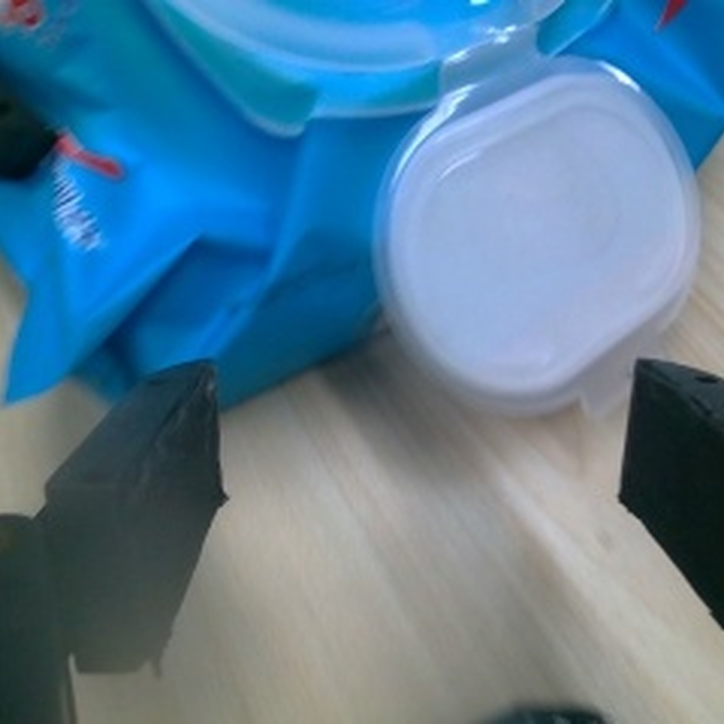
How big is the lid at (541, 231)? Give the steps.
Real span ≈ 7.8 cm
Edge pixels: (450, 384), (630, 84)
Span in the image = √((630 − 450)² + (384 − 84)²) = 350 px
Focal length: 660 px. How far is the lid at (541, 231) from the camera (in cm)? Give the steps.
Distance from the camera = focal length × real span / span in the image = 660 × 7.8 / 350 = 14.7 cm
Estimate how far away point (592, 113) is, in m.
0.14
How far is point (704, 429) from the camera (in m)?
0.08
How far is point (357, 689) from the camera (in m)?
0.13
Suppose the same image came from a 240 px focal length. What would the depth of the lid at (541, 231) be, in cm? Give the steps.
Distance from the camera = focal length × real span / span in the image = 240 × 7.8 / 350 = 5.3 cm
